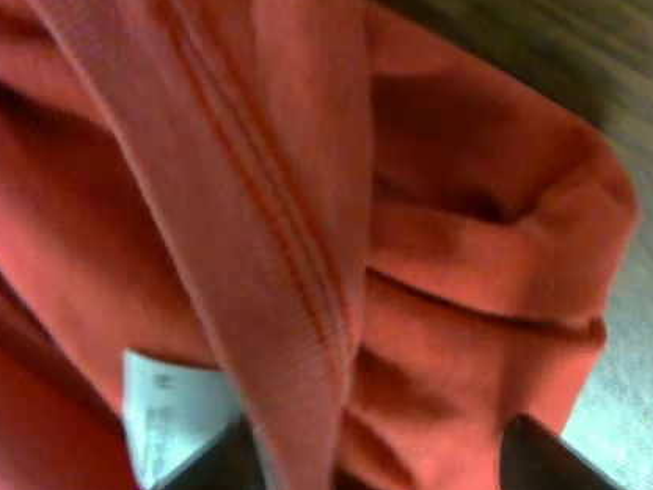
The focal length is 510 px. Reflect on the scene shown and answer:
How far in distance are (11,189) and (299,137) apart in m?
0.060

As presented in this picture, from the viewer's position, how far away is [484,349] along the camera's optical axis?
10.1cm

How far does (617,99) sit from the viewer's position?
0.107 meters

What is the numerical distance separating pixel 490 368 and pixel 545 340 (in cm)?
1.3

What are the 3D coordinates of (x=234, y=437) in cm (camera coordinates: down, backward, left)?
(3.0, -8.0, 1.4)

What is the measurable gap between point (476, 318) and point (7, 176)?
0.099 meters

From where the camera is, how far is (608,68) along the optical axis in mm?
106

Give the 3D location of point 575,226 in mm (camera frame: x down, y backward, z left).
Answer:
(-4, -98, -50)

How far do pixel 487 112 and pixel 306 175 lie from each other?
4.1 centimetres

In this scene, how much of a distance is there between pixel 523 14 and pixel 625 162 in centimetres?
4.1

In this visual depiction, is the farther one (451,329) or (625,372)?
(625,372)

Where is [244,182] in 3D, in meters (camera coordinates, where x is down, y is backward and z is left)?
(-0.011, -0.096, 0.015)

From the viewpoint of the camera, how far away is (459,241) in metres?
0.099

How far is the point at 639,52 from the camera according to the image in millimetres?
103

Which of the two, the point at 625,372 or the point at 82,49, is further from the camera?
the point at 625,372

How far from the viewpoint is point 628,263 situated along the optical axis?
0.386ft

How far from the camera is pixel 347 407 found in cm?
10.4

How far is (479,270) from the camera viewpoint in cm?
9.9

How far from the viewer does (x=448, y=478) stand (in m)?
0.109

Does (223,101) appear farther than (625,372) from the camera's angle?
No
